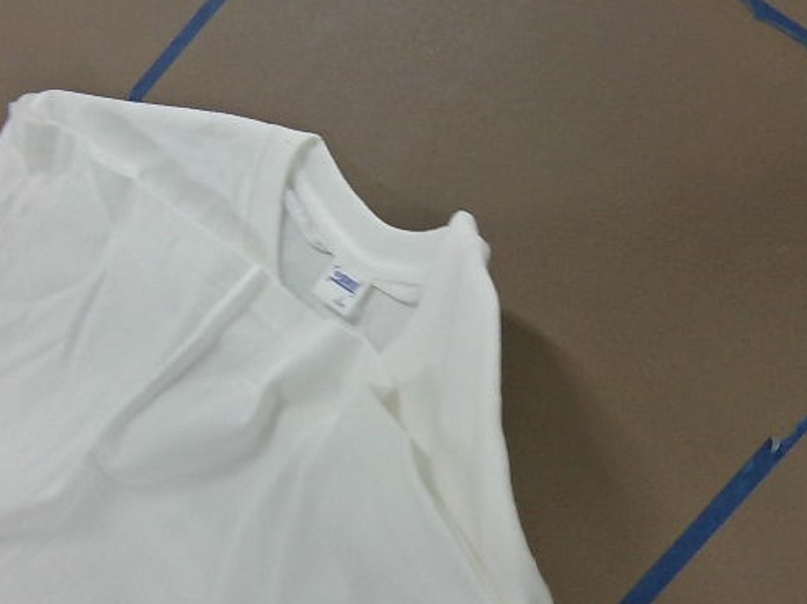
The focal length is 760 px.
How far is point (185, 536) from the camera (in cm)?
38.7
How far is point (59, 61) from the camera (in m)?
0.48
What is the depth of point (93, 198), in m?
0.42
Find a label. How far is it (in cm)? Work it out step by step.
Pixel: (340, 286)
Endpoints: (320, 275), (361, 300)
Apparent size = √((361 - 320)² + (300 - 275)²) = 48 px
Physical size ≈ 2.6 cm
Distance from the camera = focal length × physical size / apparent size = 760 × 2.6 / 48 = 41.2 cm
